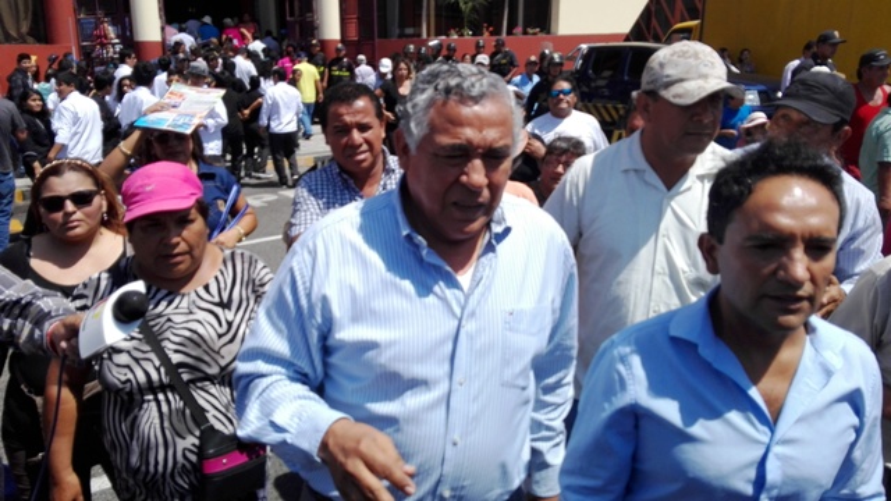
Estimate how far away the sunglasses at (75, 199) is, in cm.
156.3
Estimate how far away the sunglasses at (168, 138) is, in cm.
245.8
